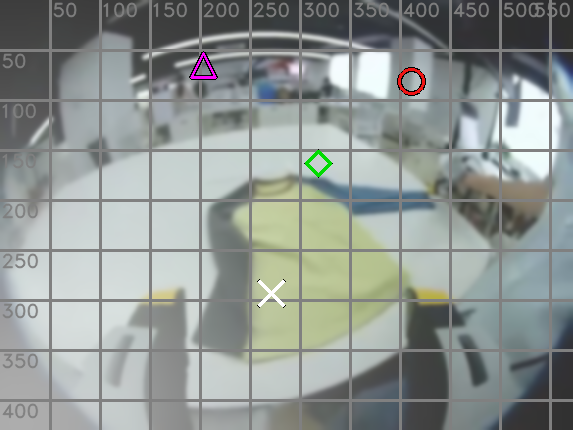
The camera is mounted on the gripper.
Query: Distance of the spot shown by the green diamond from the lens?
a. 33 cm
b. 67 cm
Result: b
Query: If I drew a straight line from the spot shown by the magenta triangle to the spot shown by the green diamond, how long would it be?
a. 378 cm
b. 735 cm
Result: b
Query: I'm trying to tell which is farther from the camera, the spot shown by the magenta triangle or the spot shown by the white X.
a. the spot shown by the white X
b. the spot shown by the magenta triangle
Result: b
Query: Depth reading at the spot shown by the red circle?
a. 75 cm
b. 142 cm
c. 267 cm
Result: c
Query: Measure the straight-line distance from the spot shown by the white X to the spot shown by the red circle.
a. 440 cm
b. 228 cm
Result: a
